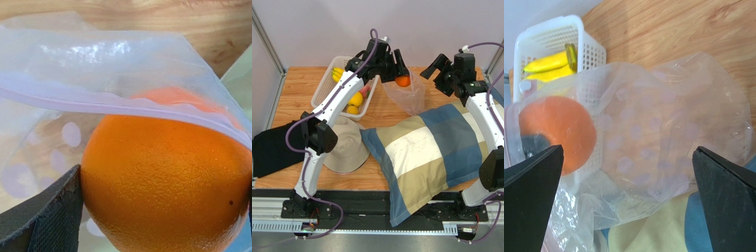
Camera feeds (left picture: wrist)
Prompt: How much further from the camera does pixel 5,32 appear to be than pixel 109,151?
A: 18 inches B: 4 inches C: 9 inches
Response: C

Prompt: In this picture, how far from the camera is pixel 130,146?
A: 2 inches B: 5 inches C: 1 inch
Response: B

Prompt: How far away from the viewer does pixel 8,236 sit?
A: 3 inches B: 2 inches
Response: A

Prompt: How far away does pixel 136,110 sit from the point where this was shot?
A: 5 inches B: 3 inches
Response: A

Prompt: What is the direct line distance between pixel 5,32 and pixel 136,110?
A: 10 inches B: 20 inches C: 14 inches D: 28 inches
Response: A

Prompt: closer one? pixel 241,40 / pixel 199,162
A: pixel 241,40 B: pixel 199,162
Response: B

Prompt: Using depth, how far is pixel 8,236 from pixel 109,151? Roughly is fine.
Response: 2 inches

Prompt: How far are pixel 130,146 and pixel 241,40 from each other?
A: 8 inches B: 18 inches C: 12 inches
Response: B

